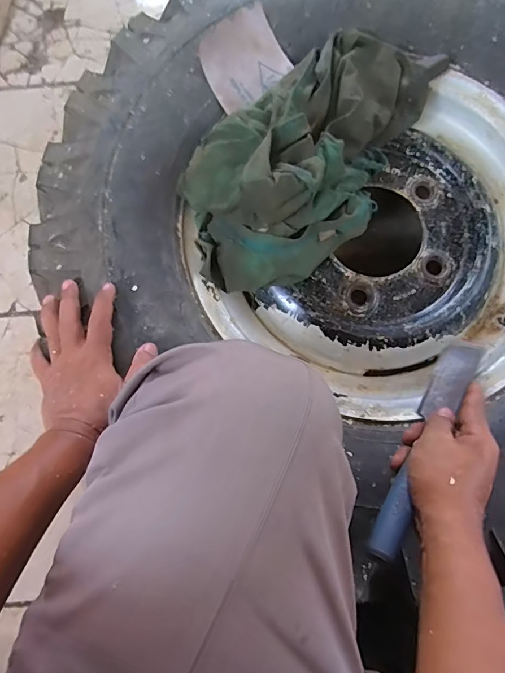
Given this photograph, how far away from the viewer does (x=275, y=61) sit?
527mm

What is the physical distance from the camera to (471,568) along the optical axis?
11.70 inches

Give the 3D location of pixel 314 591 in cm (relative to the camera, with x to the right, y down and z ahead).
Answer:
(3.3, 13.8, 23.6)

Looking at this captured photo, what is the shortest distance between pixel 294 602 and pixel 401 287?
0.373 m

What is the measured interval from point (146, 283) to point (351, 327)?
22.7 cm

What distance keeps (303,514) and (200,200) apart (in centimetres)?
34.9

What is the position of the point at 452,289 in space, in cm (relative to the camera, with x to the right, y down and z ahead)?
(23.2, -5.4, 50.6)

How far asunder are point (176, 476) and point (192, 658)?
3.48 inches

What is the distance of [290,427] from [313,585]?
8.8 centimetres

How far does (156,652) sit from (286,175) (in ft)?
1.196

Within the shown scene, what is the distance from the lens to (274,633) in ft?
0.751

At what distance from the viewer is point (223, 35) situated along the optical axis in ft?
1.644

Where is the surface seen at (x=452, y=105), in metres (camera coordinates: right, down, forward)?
(0.251, -0.291, 0.548)

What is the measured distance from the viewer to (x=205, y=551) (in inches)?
8.61

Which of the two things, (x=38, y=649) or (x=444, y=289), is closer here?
(x=38, y=649)

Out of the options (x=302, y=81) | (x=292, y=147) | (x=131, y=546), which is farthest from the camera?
(x=302, y=81)

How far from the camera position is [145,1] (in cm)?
79.5

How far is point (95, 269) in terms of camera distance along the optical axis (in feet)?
1.481

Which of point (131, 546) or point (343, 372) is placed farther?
point (343, 372)

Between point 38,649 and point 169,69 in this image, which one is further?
point 169,69

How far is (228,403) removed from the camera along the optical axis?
0.230 m

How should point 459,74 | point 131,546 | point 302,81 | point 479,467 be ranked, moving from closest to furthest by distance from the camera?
point 131,546 < point 479,467 < point 302,81 < point 459,74

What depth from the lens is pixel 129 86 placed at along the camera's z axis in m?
0.502
